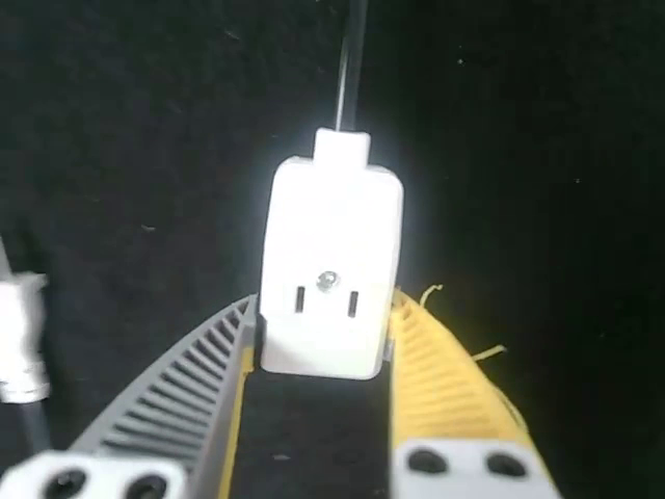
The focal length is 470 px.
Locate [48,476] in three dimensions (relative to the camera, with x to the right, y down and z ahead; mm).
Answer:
(-39, 34, 68)

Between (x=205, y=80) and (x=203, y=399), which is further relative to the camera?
(x=205, y=80)

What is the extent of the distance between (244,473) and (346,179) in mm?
108

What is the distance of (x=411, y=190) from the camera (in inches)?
5.71

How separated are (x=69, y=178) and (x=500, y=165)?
13.1cm

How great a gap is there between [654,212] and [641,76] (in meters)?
0.041

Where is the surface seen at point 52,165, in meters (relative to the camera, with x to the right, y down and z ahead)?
(-0.081, -0.023, 0.143)

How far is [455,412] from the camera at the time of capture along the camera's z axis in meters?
0.088

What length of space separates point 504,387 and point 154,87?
0.143 meters

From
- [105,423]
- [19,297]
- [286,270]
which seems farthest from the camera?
[19,297]

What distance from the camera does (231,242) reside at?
0.483 ft

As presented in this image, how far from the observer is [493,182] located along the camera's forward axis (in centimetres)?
14.4

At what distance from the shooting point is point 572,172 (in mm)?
144

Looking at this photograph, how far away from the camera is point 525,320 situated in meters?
0.150

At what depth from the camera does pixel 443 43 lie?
0.455 feet

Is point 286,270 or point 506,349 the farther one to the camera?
point 506,349

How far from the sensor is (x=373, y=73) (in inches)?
5.52

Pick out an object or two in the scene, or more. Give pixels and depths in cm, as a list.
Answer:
- socket block (333, 260): 11.4 cm
